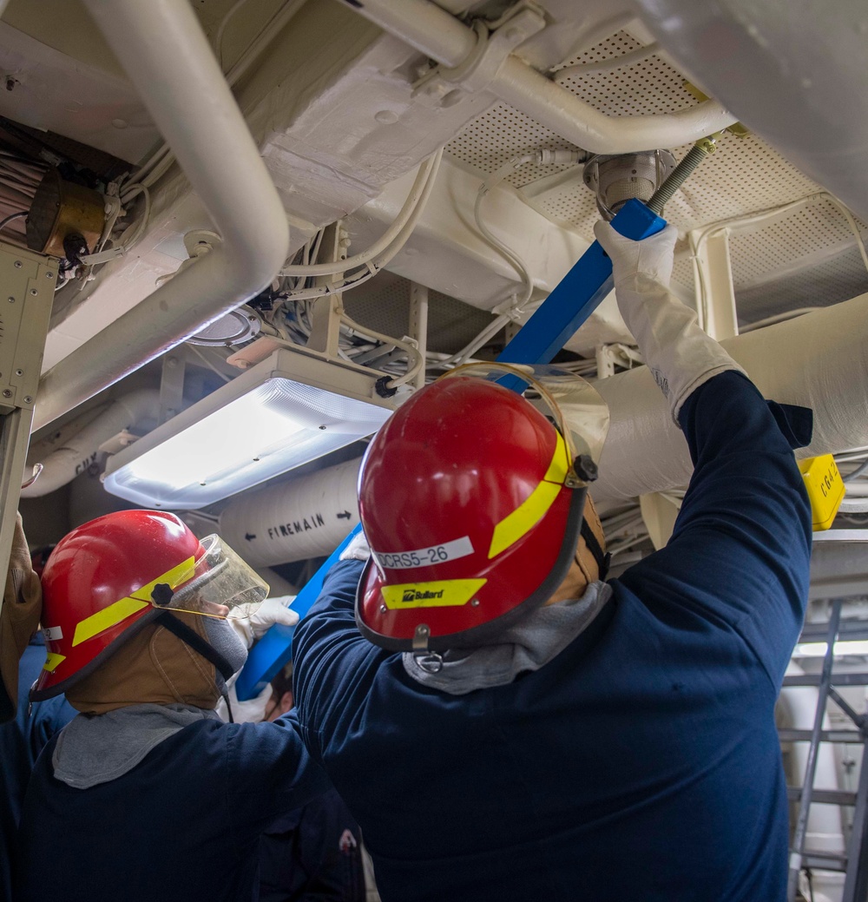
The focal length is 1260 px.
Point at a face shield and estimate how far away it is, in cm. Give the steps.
Pixel: (557, 408)
Endpoints: (463, 365), (601, 449)
Apparent size = √((601 − 463)² + (449 − 365)²) = 162 px
Actual size ≈ 19.1 cm
Depth = focal length × actual size ÷ apparent size = 1260 × 19.1 ÷ 162 = 148.6 cm
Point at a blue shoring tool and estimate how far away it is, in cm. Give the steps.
Pixel: (520, 350)
Endpoints: (235, 693), (709, 138)
Apparent size = √((709 − 235)² + (693 − 138)²) = 730 px
Actual size ≈ 94.6 cm
Depth = focal length × actual size ÷ apparent size = 1260 × 94.6 ÷ 730 = 163.3 cm
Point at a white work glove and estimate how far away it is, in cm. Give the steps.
Pixel: (660, 316)
Endpoints: (601, 220), (694, 390)
Apparent size = √((694 − 601)² + (390 − 220)²) = 194 px
Actual size ≈ 23.6 cm
Depth = focal length × actual size ÷ apparent size = 1260 × 23.6 ÷ 194 = 153.3 cm
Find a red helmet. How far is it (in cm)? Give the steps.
Pixel: (463, 516)
Endpoints: (415, 648), (512, 391)
Apparent size = √((512 − 415)² + (648 − 391)²) = 275 px
Actual size ≈ 29.0 cm
Depth = focal length × actual size ÷ apparent size = 1260 × 29.0 ÷ 275 = 132.9 cm
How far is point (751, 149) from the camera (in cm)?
182.7
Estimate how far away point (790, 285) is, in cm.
220.8
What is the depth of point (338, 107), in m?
1.435
